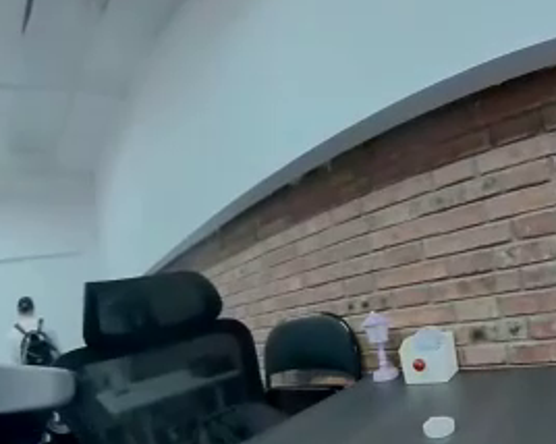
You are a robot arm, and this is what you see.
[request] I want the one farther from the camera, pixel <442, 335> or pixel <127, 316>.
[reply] Pixel <127, 316>
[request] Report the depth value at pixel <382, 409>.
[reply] 544 millimetres
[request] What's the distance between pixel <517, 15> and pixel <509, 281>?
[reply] 595 millimetres
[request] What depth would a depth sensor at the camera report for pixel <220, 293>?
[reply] 1641 millimetres
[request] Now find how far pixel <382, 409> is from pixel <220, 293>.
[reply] 1201 millimetres
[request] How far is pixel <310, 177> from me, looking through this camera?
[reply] 1138 millimetres
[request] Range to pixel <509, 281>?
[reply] 566 millimetres
